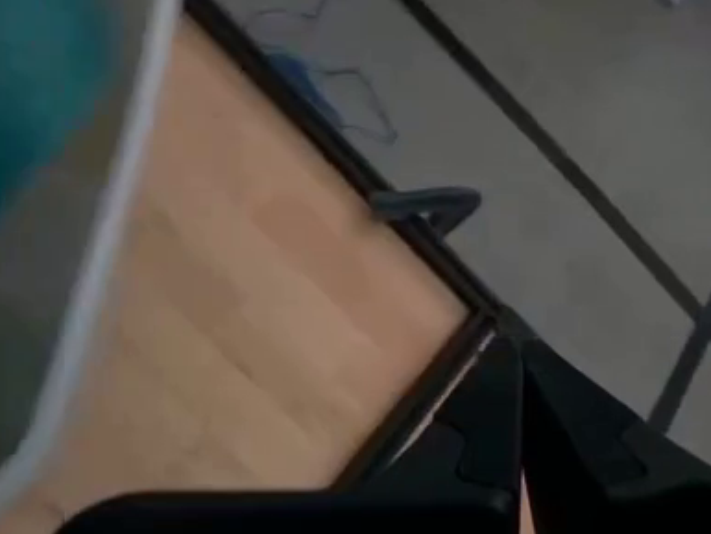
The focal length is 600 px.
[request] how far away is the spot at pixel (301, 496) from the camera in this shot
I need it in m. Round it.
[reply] Close to 0.04 meters.
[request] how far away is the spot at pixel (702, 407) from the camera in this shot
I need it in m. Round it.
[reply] Close to 1.51 meters.
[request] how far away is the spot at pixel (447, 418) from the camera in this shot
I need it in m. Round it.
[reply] Close to 0.07 meters.
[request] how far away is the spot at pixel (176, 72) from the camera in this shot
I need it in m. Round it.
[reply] Close to 0.53 meters.
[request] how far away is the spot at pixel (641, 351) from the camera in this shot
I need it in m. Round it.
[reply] Close to 1.51 meters.
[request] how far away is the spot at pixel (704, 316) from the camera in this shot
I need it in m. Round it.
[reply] Close to 1.62 meters.
